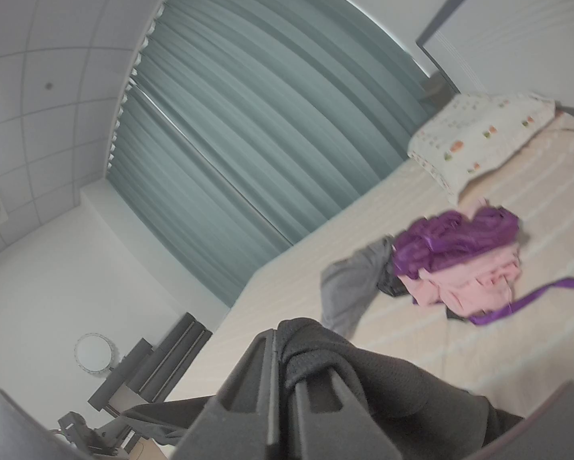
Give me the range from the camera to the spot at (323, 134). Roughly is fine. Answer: 56 in.
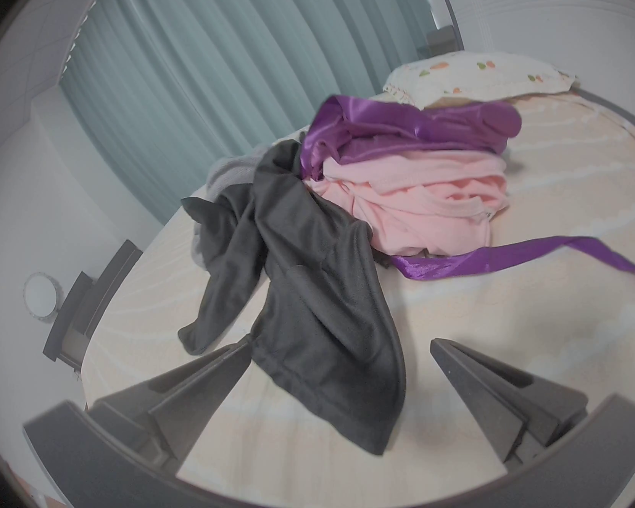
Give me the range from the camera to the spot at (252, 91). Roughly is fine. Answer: 42 in.
